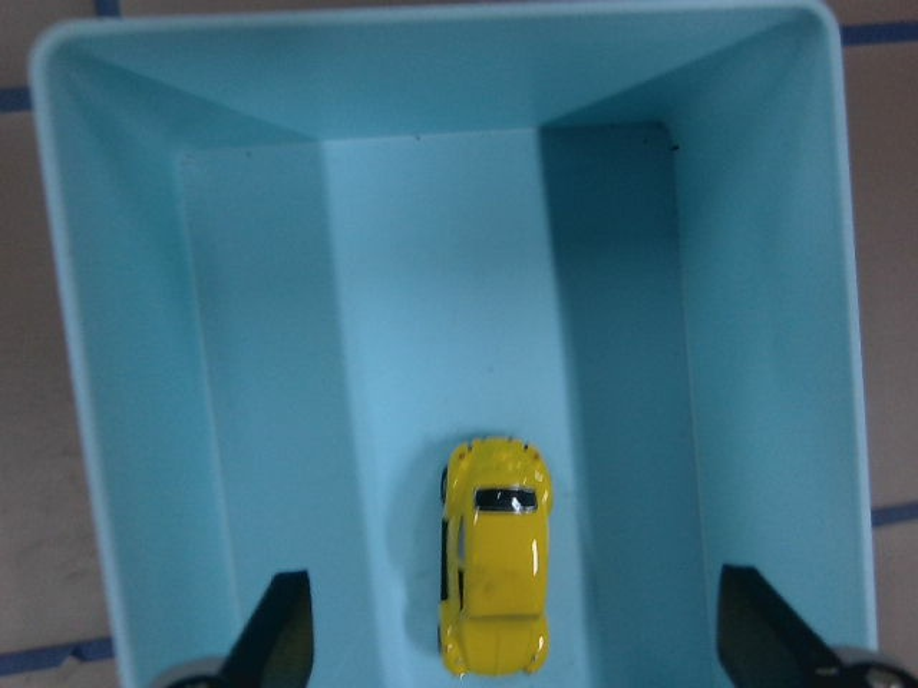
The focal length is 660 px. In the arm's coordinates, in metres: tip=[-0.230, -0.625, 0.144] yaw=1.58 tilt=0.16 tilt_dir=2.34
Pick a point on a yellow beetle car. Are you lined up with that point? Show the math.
Yellow beetle car: pixel (495, 488)
Where the gripper would land: (460, 493)
Offset right in the image ≈ 0.014 m
Offset up in the image ≈ 0.003 m
Image right, in the arm's axes = (cos(yaw), sin(yaw)) = (cos(1.58), sin(1.58)) = (-0.009, 1.000)
Image up, in the arm's axes = (-sin(yaw), cos(yaw)) = (-1.000, -0.009)
Move = offset right × image right + offset up × image up = 0.014 × (-0.009, 1.000) + 0.003 × (-1.000, -0.009) = (-0.003, 0.014) m
Goal = tip + move = (-0.230, -0.625) + (-0.003, 0.014) = (-0.233, -0.611) m
Length of the move = √((-0.003)² + 0.014²) = 0.014 m
Lined up (within 0.02 m)? 0.014 < 0.02, so yes
